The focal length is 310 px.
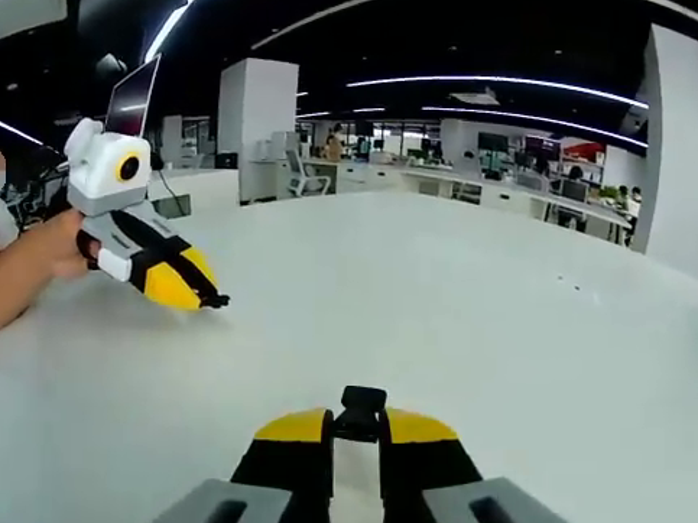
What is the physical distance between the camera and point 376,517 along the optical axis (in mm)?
95

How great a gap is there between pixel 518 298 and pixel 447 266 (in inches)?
4.21

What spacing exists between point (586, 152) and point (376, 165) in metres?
4.493

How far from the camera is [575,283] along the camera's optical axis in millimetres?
347

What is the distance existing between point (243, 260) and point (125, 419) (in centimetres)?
26.6

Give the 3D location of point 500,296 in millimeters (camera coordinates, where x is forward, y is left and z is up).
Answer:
(302, -165, -37)

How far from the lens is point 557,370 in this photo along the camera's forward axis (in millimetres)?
183

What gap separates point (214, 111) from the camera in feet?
16.828

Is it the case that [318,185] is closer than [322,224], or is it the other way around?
[322,224]

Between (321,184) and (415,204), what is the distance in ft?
8.907

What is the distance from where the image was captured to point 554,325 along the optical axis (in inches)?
9.65

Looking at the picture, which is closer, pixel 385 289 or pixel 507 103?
pixel 385 289

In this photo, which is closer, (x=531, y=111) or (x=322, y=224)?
(x=322, y=224)

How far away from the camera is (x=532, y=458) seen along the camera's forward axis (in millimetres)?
116

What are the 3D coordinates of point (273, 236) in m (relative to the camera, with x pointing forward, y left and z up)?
(0.483, 0.121, 0.042)

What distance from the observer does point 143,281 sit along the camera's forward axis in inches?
7.93

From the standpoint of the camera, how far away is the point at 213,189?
1976mm

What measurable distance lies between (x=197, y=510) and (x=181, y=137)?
22.731ft

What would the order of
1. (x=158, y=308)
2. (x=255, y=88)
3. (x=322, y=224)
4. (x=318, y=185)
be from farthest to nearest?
(x=255, y=88), (x=318, y=185), (x=322, y=224), (x=158, y=308)

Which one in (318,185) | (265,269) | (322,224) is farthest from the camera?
(318,185)

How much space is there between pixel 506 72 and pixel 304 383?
5131 millimetres

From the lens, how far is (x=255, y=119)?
4465 mm

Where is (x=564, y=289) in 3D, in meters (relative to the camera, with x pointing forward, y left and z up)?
(0.328, -0.282, -0.033)
